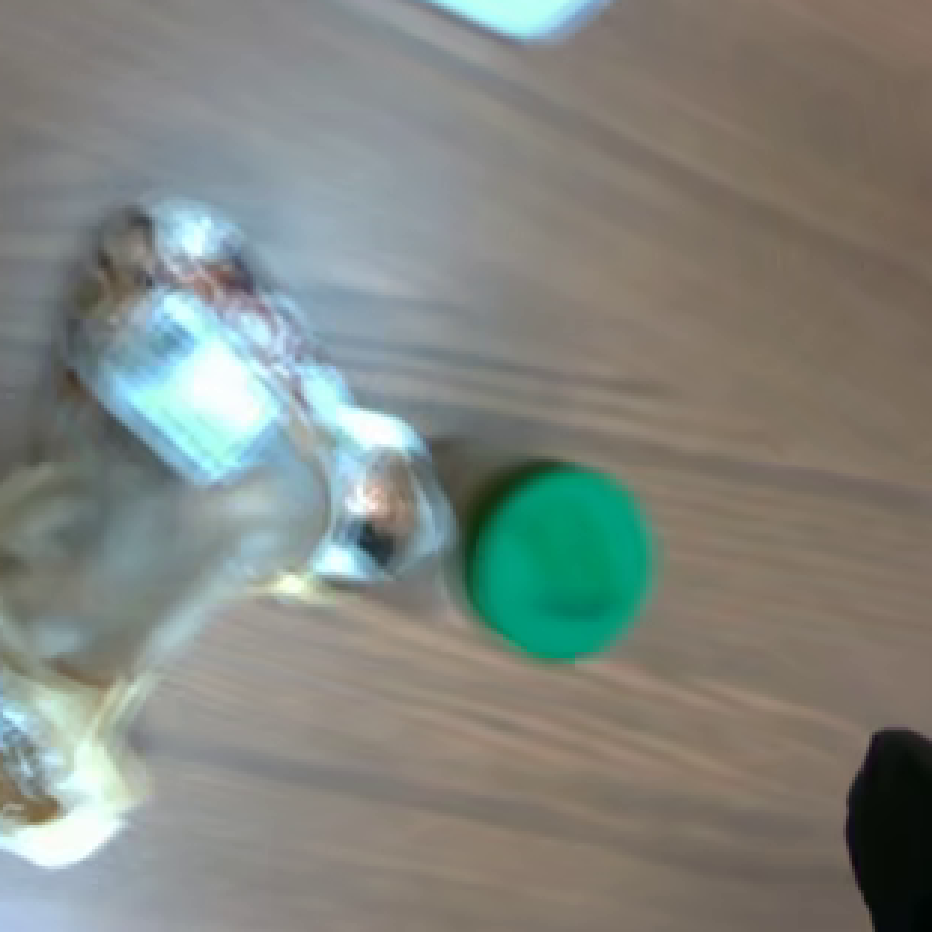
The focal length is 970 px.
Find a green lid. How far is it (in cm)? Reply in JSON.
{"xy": [558, 558], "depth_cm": 30.6}
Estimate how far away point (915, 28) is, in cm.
43.7
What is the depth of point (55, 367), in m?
0.33
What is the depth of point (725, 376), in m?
0.42
